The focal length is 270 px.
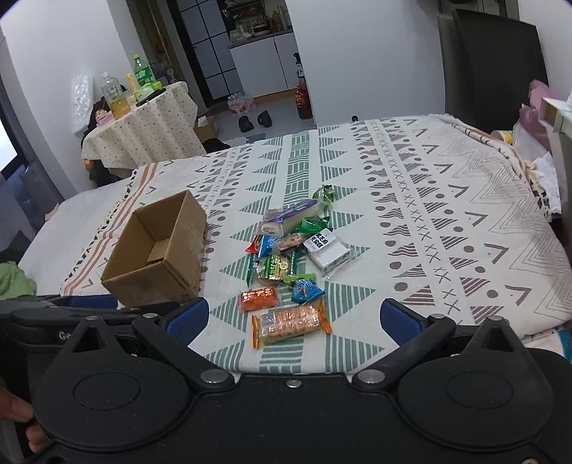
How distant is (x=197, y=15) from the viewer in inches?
89.91

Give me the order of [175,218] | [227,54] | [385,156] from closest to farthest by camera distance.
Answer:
[175,218]
[385,156]
[227,54]

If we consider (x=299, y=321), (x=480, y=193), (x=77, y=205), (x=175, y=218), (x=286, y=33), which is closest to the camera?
(x=299, y=321)

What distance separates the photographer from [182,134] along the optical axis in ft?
3.529

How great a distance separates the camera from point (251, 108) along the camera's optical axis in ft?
8.380

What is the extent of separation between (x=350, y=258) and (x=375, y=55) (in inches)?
58.72

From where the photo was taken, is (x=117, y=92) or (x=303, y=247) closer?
(x=303, y=247)

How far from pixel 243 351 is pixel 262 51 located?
2.834m

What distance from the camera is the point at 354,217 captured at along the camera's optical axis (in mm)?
465

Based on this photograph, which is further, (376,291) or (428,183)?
(428,183)

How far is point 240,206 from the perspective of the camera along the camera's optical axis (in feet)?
1.902

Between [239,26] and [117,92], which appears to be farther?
[239,26]

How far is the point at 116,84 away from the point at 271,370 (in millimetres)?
1171

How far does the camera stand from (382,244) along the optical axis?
0.402 metres

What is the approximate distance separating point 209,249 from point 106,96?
0.914m

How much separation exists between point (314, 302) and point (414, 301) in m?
0.134

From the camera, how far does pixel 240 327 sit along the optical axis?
36.4 centimetres

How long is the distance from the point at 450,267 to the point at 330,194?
26.6cm

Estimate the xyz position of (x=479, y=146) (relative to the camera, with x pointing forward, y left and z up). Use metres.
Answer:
(0.459, -0.409, 0.195)

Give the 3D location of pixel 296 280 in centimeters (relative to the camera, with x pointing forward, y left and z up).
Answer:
(37.3, -0.4, -6.4)

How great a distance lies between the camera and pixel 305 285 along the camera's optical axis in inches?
13.95

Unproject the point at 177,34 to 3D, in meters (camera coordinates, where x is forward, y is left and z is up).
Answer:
(2.429, 1.467, 2.553)

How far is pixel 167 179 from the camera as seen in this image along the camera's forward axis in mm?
824
